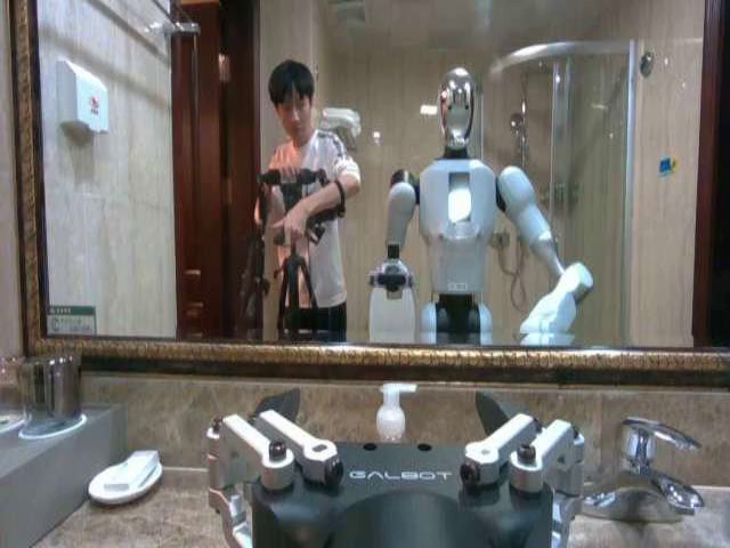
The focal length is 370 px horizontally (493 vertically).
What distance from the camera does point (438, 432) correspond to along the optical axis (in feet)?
1.716

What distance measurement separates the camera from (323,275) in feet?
3.995

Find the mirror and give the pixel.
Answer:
(148, 171)

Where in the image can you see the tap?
[651,461]

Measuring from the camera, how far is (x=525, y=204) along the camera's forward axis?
0.838 metres

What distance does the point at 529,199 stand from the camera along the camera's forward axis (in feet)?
2.726

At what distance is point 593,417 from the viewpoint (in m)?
0.522

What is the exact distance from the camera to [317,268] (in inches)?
47.79

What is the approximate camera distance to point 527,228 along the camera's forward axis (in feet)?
2.789
